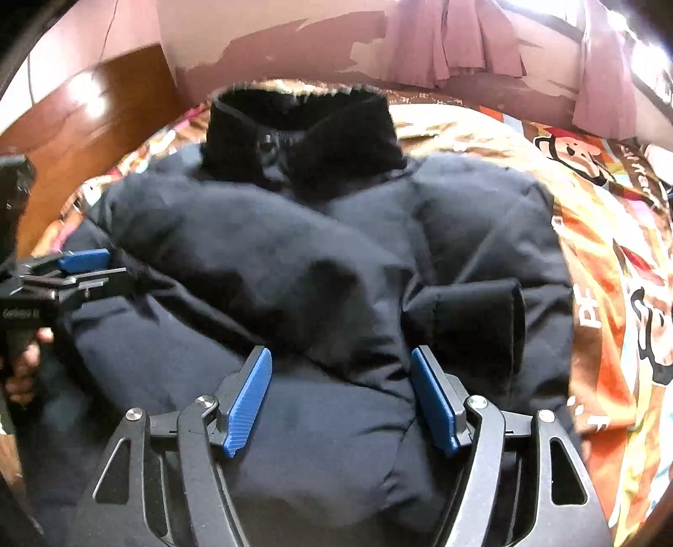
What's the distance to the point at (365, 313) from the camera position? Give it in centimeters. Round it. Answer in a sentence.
The estimated depth of the point at (365, 313) from the camera is 10cm.
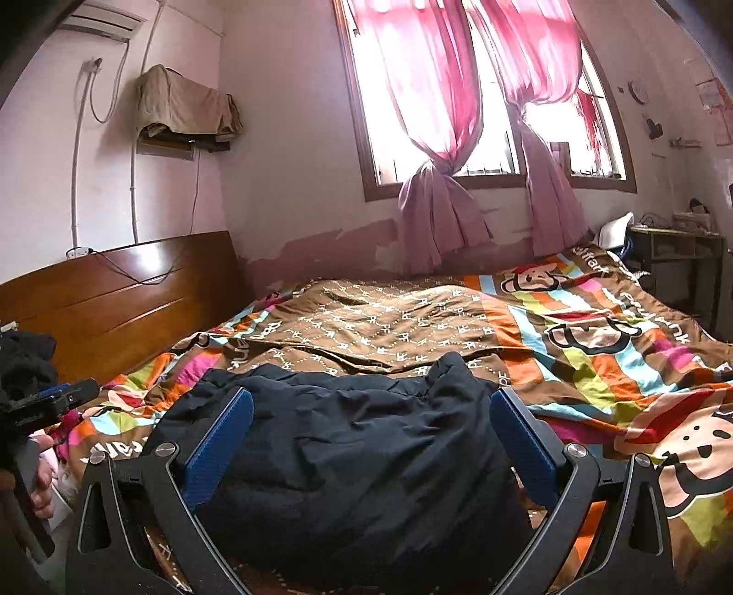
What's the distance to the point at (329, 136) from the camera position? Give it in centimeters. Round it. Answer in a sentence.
The estimated depth of the point at (329, 136) from the camera is 137cm.
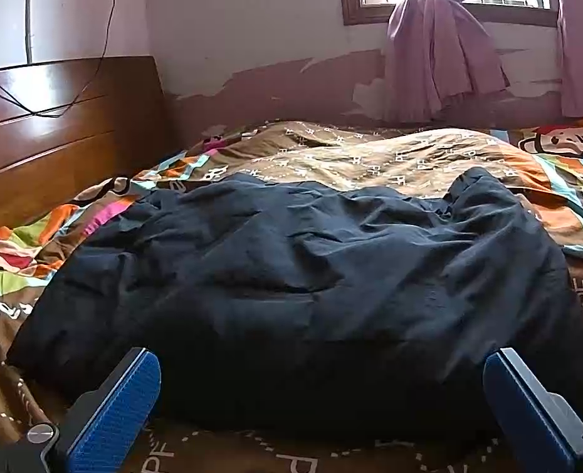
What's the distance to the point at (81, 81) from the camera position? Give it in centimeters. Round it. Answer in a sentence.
The estimated depth of the point at (81, 81) from the camera is 114cm.
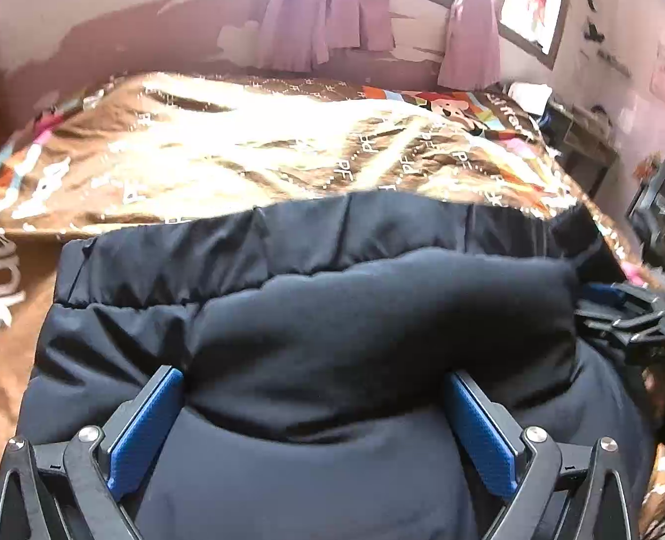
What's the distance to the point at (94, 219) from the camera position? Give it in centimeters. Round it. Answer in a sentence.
The estimated depth of the point at (94, 219) from the camera is 24cm.
